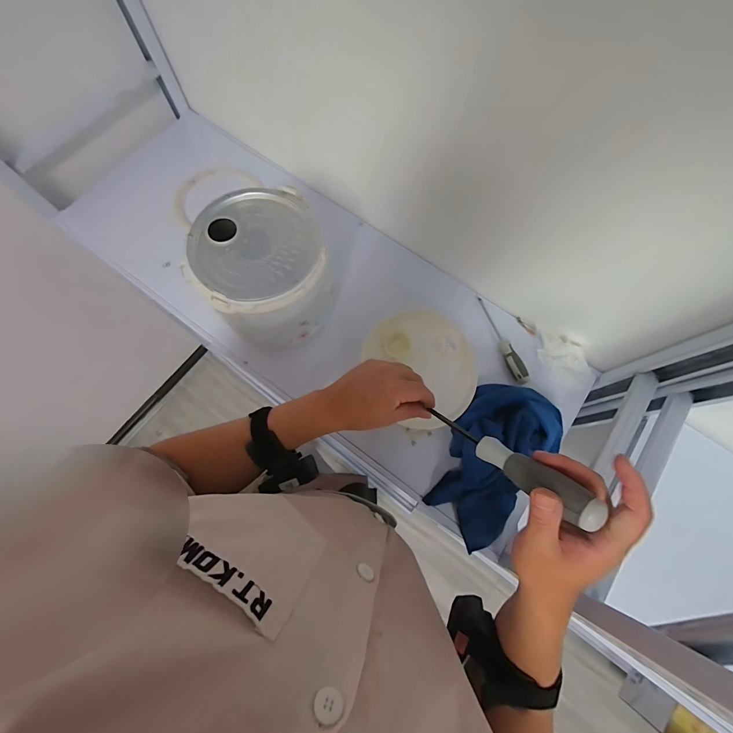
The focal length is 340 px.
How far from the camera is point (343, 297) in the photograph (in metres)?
0.70

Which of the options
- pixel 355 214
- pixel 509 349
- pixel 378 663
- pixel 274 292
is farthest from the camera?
pixel 355 214

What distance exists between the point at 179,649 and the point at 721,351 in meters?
0.66

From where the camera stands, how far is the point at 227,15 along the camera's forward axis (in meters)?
0.67

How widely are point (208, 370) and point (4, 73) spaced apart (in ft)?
4.08

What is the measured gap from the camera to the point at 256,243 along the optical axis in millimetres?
496

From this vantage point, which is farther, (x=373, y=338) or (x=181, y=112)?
(x=181, y=112)

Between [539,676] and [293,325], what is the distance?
19.49 inches

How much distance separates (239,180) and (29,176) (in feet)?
1.29

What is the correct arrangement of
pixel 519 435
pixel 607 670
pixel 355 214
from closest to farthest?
1. pixel 519 435
2. pixel 355 214
3. pixel 607 670

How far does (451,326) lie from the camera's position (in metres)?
0.64

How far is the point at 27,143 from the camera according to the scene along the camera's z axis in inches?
25.17

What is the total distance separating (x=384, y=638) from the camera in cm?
24.1

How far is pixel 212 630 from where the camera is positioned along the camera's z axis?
0.598 ft

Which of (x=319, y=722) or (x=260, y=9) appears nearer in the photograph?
(x=319, y=722)

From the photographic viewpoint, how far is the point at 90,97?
2.243 feet

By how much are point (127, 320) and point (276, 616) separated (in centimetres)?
150.1

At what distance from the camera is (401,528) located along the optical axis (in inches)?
54.39

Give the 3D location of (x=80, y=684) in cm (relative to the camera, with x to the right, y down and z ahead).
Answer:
(-12.5, 13.9, 14.8)

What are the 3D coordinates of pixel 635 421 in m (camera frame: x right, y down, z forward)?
(0.423, 0.086, 0.532)

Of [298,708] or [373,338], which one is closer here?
[298,708]

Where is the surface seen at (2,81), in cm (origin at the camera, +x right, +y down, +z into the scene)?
(-60.7, -47.5, 56.5)

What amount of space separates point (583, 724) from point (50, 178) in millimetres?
2517
